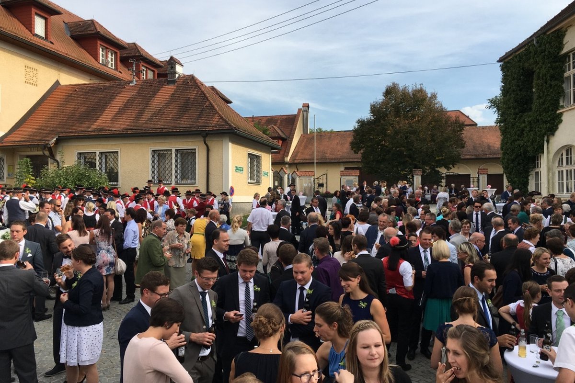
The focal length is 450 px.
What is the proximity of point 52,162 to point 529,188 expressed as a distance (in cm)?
2458

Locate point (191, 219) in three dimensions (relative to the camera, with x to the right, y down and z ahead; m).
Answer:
(-2.48, 0.71, 11.73)

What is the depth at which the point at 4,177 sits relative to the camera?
23844 mm

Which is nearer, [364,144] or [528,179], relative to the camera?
[528,179]

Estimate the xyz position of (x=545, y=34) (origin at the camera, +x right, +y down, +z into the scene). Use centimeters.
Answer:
(1186, -725, 2084)

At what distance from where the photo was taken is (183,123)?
21.8 meters

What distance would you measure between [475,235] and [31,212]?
12.7 metres

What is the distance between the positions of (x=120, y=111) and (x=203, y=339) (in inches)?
861

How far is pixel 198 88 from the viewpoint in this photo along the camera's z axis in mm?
24062

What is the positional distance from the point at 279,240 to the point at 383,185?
1653 centimetres

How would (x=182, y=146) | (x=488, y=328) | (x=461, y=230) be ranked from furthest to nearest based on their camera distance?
(x=182, y=146), (x=461, y=230), (x=488, y=328)

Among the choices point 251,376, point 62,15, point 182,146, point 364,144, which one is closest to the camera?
point 251,376

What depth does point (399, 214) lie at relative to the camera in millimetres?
12336

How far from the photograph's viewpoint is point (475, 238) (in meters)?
7.77

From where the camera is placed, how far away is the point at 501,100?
25375 millimetres

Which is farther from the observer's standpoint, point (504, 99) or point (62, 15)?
point (62, 15)

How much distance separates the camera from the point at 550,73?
20594 mm

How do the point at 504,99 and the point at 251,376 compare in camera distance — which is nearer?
the point at 251,376

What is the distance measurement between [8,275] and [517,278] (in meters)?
5.98

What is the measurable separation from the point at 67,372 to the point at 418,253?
4.97 m

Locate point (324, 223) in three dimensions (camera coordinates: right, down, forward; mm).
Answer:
(819, 723, 10109)

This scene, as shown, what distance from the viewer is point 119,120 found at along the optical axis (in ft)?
75.5

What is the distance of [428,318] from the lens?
624 cm
